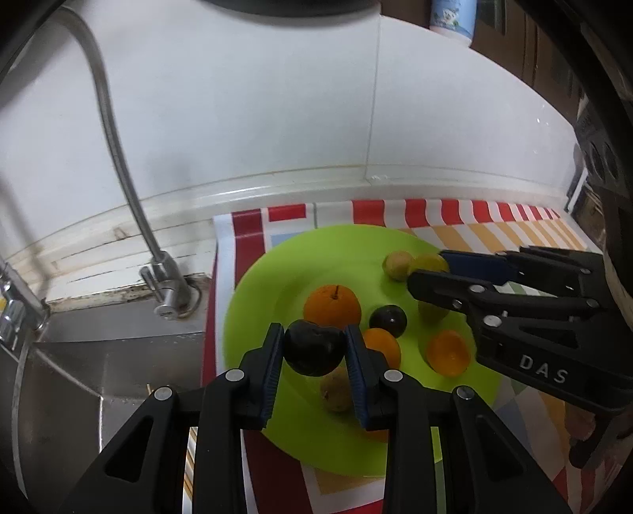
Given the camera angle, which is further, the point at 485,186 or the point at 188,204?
the point at 485,186

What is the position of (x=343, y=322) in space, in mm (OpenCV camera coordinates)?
(19, 35, 154)

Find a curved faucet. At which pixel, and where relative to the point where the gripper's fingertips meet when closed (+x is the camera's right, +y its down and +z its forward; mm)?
(119,166), offset (-125, -101, -21)

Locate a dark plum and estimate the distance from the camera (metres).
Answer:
(315, 348), 0.104 metres

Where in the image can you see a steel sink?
[99, 356]

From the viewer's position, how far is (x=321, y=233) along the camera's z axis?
234 mm

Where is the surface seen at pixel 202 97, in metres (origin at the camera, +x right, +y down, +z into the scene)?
(-0.103, -0.159, 0.166)

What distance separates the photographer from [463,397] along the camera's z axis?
0.060 meters

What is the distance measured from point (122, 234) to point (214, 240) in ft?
0.398

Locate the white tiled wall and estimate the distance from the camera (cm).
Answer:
[277,119], 20.3 cm

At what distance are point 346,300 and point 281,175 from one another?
0.530 ft

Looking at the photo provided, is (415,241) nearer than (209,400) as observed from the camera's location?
No

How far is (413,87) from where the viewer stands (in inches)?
7.73

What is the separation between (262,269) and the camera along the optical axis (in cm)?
20.1

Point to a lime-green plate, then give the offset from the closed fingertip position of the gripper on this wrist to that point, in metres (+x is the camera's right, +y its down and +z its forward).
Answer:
(277, 285), offset (-0.029, -0.021, 0.065)

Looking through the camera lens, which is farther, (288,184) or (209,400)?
(288,184)

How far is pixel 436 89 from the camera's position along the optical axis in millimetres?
199

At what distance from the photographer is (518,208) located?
1.103ft

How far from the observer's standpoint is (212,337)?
177mm

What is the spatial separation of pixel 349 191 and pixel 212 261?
0.557 feet

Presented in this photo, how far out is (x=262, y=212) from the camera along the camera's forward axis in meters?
0.251

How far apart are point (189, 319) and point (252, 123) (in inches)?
7.75
